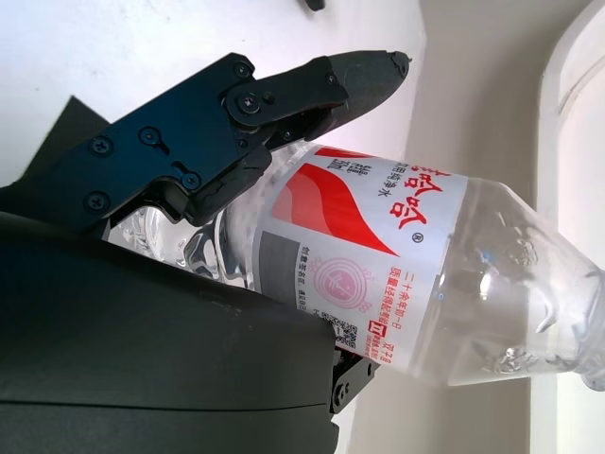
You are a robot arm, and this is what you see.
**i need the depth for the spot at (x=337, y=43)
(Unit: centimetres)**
Approximately 48.8 cm.

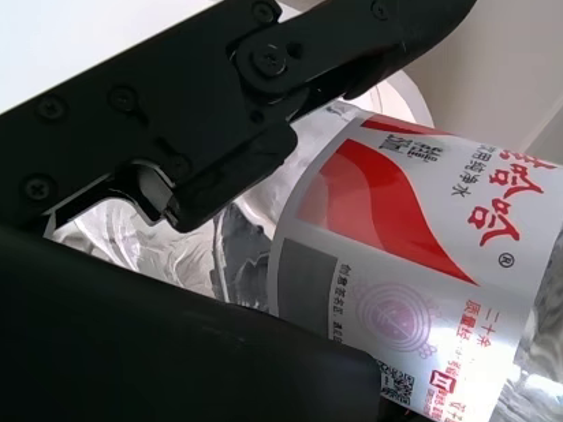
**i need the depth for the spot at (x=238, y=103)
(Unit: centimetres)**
Approximately 8.6 cm.

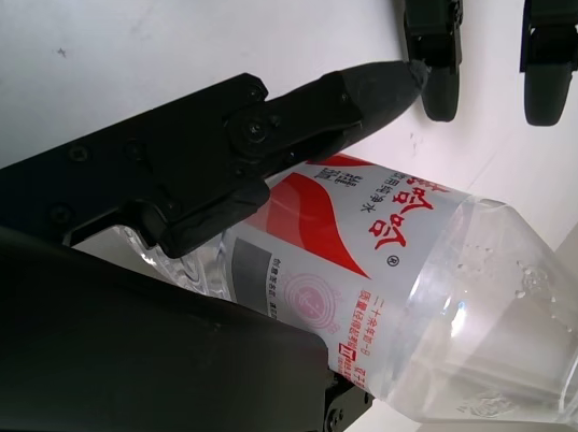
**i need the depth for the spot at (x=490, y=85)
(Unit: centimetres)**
Approximately 31.6 cm.

